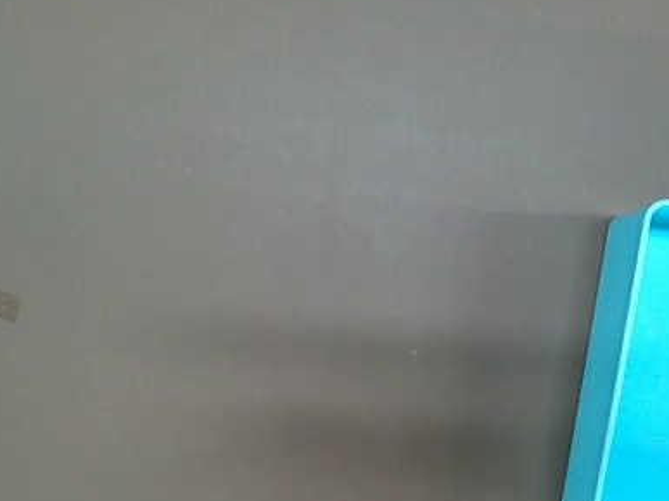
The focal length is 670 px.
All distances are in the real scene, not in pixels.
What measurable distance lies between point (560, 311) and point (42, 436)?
46.1 cm

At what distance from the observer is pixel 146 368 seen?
0.578 m

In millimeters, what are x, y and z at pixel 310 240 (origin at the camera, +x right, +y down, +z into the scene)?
(-20, -7, 564)

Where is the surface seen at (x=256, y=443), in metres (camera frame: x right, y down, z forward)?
(-0.067, 0.168, 0.574)

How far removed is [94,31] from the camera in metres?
0.571

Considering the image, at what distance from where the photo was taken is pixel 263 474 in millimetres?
574

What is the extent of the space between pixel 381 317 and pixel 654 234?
0.779ft

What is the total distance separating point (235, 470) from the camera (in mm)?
576

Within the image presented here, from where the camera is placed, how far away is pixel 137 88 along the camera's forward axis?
57.0cm

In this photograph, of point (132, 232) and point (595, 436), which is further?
point (132, 232)

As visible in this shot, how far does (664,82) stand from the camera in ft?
1.767

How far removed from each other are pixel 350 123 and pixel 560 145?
0.570ft

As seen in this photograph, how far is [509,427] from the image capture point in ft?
1.828

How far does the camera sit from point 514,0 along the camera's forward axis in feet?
1.789

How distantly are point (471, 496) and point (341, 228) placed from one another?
25.8cm

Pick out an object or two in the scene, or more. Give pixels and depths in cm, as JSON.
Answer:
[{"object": "bin", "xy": [598, 408], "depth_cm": 48.9}]
